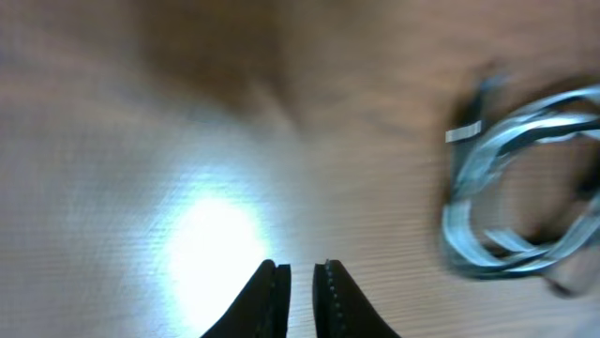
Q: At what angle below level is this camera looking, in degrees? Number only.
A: 63
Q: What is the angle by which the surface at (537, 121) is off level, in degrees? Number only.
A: 0
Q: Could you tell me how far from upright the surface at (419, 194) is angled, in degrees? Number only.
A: 90
